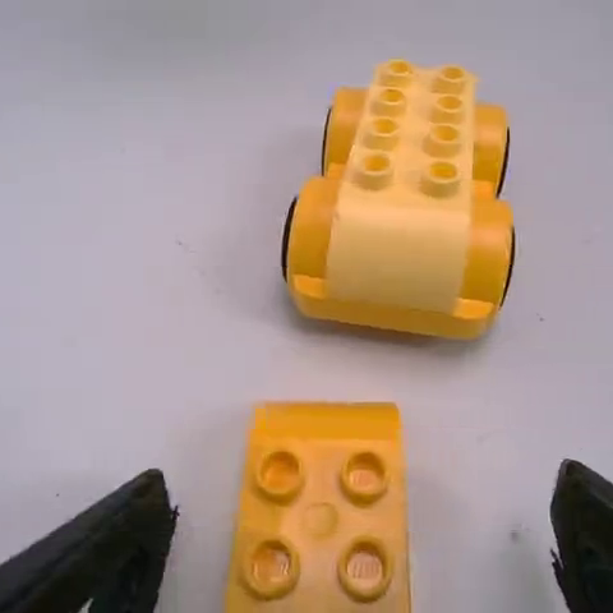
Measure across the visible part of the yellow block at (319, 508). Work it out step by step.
Actual size ≈ 3.2 cm
Endpoints: (240, 508), (405, 508)
Size in the image = 405 − 240 = 165 px
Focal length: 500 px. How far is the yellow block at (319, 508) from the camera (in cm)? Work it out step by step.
Depth = focal length × actual size ÷ size in the image = 500 × 3.2 ÷ 165 = 9.7 cm
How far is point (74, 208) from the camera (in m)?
0.173
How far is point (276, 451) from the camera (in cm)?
10.0
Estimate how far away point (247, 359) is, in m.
0.138
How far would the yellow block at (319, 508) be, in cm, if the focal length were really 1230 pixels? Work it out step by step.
Depth = focal length × actual size ÷ size in the image = 1230 × 3.2 ÷ 165 = 23.9 cm
